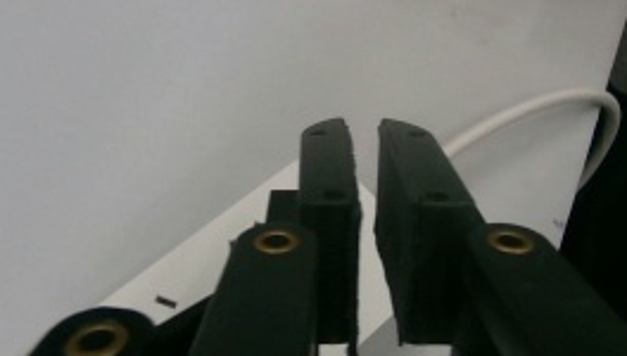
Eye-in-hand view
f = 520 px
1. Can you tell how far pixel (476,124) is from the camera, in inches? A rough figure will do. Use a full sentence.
Along the camera's viewing axis, pixel (476,124) is 9 inches out.
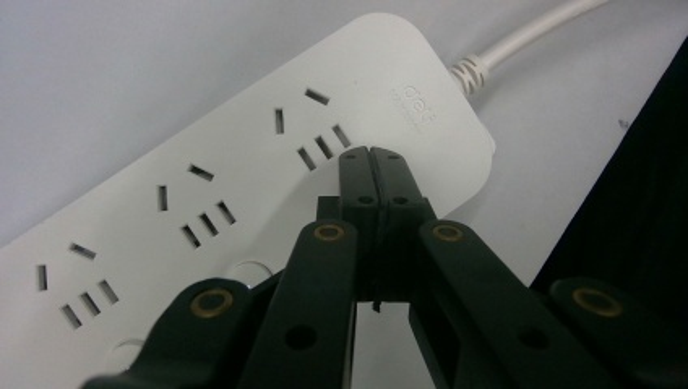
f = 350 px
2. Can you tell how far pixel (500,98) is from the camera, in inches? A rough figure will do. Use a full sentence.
Along the camera's viewing axis, pixel (500,98) is 6 inches out.
